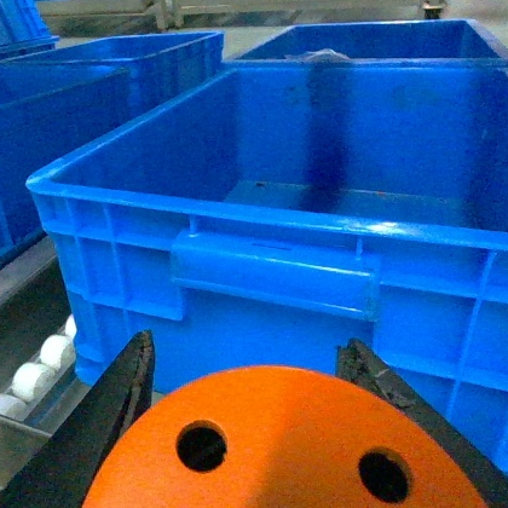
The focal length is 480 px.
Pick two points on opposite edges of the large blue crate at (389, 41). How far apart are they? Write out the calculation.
Physical size ≈ 37.8 cm
Opposite edges: (268, 39), (502, 43)
Size in pixels = √((502 − 268)² + (43 − 39)²) = 234 px
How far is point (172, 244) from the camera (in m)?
0.266
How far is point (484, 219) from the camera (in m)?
0.518
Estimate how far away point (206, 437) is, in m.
0.064
